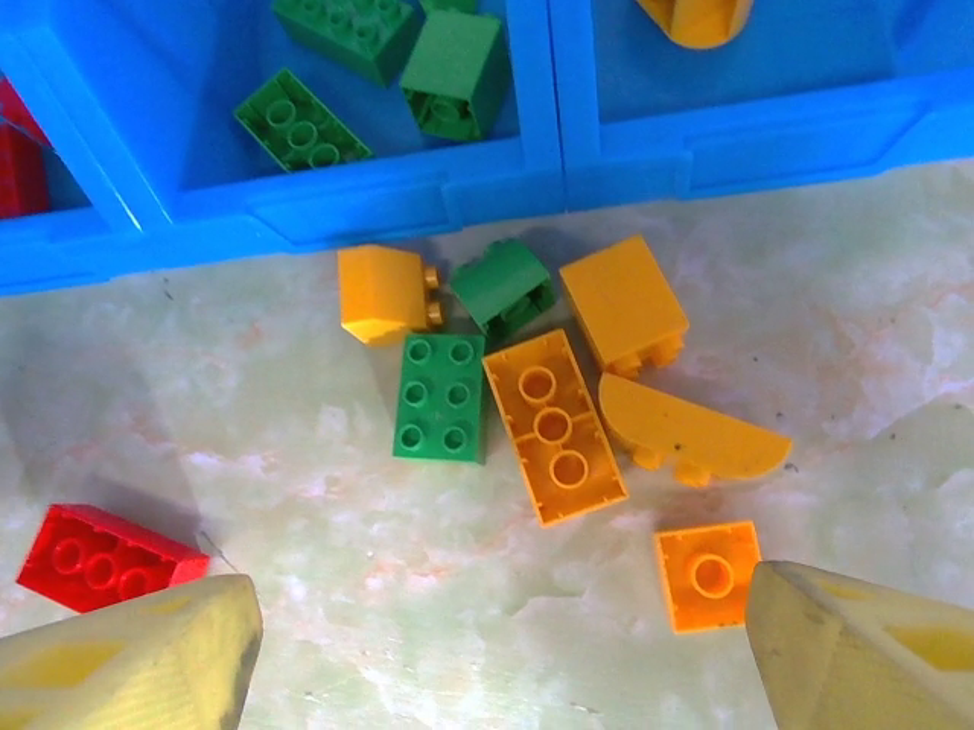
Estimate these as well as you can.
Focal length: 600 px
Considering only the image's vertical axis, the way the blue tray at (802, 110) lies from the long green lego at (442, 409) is up.
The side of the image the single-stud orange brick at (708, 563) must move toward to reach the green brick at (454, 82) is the left.
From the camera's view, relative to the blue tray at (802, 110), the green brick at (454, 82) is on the left.
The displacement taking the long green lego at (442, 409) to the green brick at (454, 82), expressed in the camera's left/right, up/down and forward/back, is 0.1 inches right, 5.0 inches up and 0.5 inches forward.
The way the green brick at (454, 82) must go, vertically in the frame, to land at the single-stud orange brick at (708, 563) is down.
